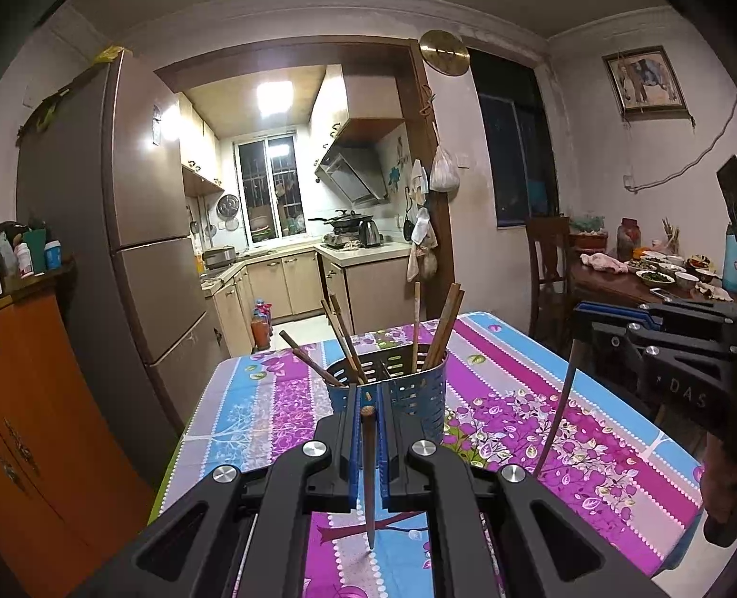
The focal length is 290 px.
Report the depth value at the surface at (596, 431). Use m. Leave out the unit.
0.310

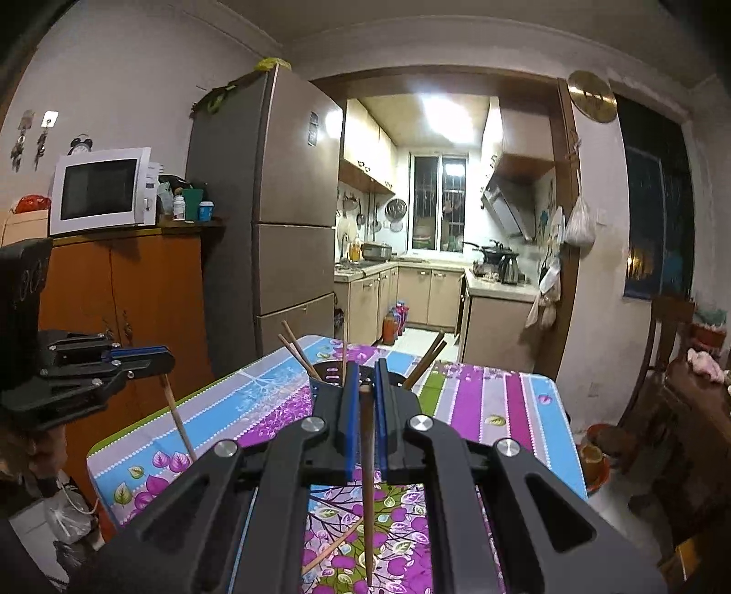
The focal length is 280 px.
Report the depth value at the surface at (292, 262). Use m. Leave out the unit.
1.145

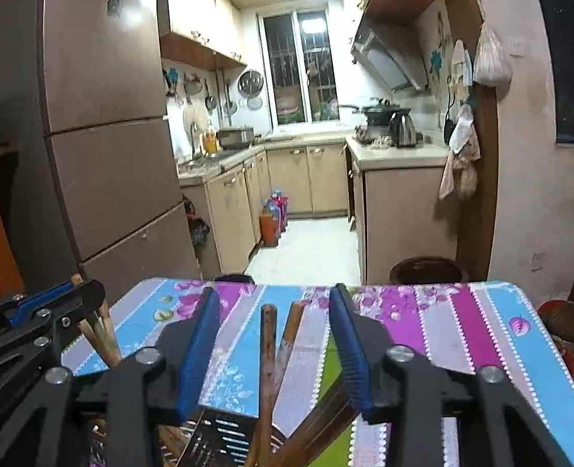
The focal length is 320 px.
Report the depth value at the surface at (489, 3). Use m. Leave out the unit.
0.820

